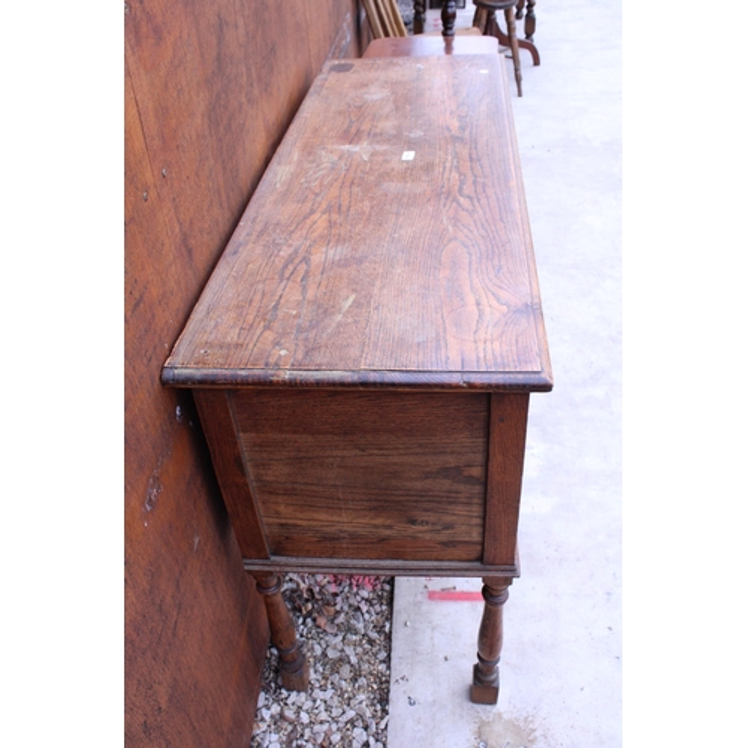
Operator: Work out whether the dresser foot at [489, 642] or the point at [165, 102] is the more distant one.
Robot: the dresser foot at [489, 642]
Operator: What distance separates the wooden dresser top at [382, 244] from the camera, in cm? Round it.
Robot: 198 cm
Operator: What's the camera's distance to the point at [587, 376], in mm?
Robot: 3089 mm
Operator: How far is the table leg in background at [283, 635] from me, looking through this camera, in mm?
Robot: 2178 mm
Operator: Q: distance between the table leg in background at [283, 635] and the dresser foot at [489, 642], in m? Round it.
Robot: 0.41 m
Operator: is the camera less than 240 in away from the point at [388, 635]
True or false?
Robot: true
